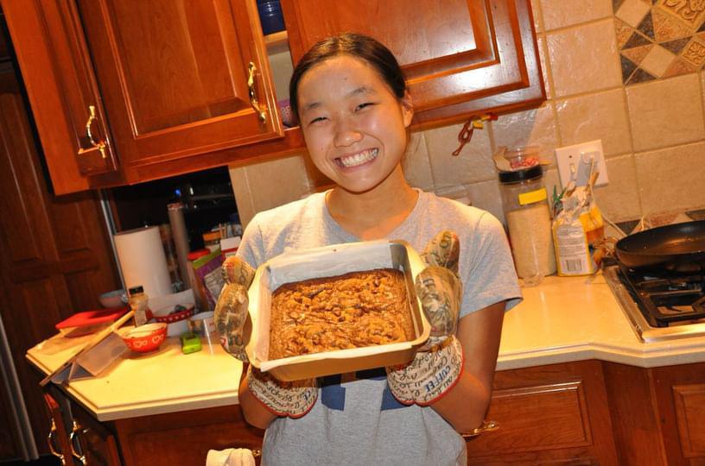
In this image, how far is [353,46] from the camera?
102 centimetres

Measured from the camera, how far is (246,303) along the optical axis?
2.53 feet

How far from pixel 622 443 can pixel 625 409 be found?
0.08m

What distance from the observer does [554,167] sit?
1.73m

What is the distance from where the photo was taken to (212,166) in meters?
1.58

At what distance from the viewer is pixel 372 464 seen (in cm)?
96

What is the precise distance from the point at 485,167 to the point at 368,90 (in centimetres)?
85

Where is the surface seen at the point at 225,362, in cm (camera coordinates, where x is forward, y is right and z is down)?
(145, -30, 31)

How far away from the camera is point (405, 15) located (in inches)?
54.0

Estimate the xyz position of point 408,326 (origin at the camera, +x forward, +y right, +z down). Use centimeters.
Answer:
(76, 7, 12)

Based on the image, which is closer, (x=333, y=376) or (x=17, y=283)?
(x=333, y=376)

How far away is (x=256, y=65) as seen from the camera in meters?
1.43

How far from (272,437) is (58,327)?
1.29 m

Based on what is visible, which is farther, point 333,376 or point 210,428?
point 210,428

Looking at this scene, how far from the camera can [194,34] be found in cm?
144

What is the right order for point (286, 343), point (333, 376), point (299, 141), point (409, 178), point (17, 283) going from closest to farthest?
1. point (286, 343)
2. point (333, 376)
3. point (299, 141)
4. point (409, 178)
5. point (17, 283)

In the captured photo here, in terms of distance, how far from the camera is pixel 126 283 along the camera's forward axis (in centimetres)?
195

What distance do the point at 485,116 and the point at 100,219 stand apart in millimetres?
2007

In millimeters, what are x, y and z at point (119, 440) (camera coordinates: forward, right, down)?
(1401, -528, 471)

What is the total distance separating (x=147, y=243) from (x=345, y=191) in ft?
3.50

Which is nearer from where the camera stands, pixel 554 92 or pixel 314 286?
pixel 314 286

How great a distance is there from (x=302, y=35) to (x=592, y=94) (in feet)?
2.63

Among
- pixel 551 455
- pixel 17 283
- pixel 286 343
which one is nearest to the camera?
pixel 286 343
